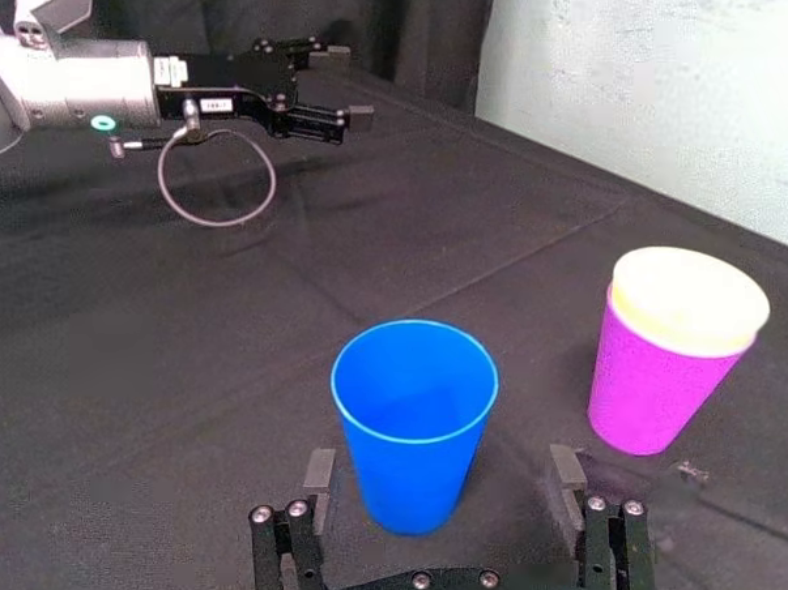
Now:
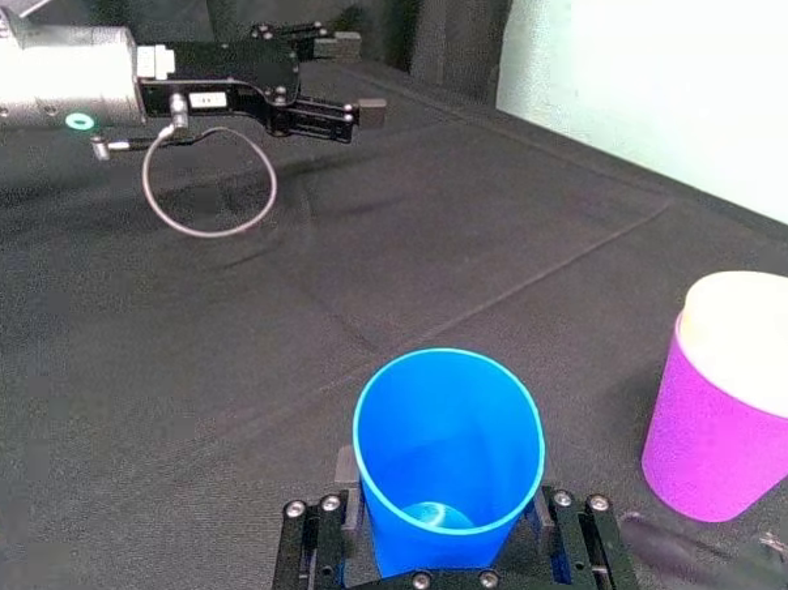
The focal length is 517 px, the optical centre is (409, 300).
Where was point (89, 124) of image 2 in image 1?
[111, 125]
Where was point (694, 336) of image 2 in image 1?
[623, 298]
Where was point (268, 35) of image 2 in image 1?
[269, 49]
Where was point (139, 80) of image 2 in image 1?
[156, 87]
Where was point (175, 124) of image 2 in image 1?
[189, 126]
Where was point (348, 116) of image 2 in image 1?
[340, 121]
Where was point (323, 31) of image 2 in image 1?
[317, 46]
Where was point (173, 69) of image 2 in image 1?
[185, 78]
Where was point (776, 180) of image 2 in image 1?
[729, 184]
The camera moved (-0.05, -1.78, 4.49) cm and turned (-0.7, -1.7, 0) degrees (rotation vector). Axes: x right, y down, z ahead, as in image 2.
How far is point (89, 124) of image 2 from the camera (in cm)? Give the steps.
In image 1: (111, 125)
Lens distortion: small
Corrected for the turn = (111, 125) rotated by (0.7, 1.7, 0) degrees = (130, 121)
Parallax in x = 130 - 89 = 41 px
Pixels from centre = 130 - 409 = -279 px
Depth = (focal length * move right - pixels from centre * move ahead) / parallax = (517 * (-0.05) - (-279) * 4.49) / 41 = (-25.85 - (-1252.71)) / 41 = 1226.86 / 41 = 29.9 cm
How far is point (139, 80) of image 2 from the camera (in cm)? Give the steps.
In image 1: (156, 87)
Lens distortion: small
Corrected for the turn = (156, 87) rotated by (0.7, 1.7, 0) degrees = (174, 83)
Parallax in x = 174 - 139 = 35 px
Pixels from centre = 174 - 409 = -235 px
Depth = (focal length * move right - pixels from centre * move ahead) / parallax = (517 * (-0.05) - (-235) * 4.49) / 35 = (-25.85 - (-1055.15)) / 35 = 1029.3 / 35 = 29.4 cm
